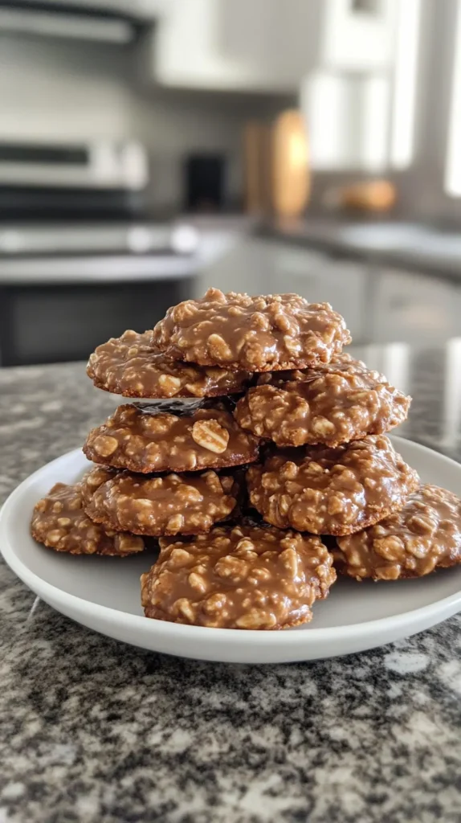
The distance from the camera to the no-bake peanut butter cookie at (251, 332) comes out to 41 centimeters.
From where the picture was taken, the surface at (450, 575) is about 41 centimeters away.
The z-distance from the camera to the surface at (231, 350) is 41 centimeters.
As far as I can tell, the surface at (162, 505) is 41 centimeters from the camera.
